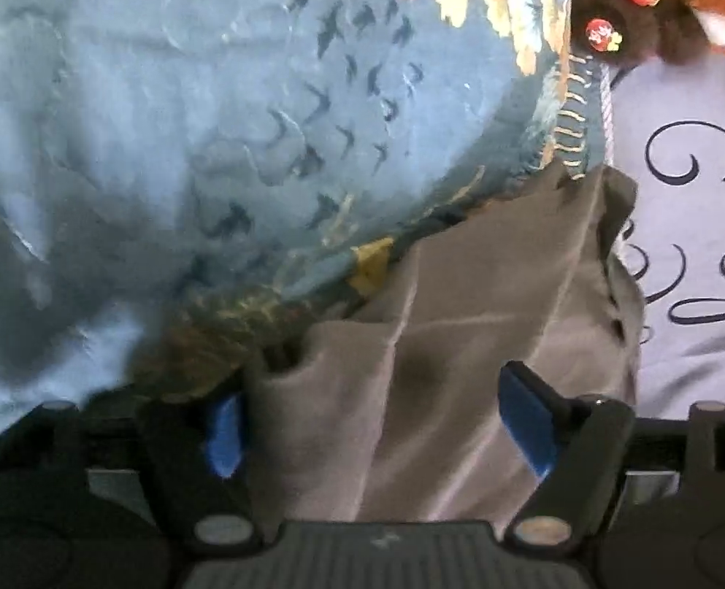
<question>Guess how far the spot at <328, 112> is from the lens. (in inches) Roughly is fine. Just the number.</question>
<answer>7</answer>
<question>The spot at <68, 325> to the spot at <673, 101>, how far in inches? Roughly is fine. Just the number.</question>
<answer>22</answer>
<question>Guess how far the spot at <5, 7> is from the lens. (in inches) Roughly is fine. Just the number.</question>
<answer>4</answer>
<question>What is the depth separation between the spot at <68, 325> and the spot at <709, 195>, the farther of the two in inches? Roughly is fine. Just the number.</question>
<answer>14</answer>
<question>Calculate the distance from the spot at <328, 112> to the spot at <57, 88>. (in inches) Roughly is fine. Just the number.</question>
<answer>4</answer>
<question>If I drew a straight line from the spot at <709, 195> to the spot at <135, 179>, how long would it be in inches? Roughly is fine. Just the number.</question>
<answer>22</answer>
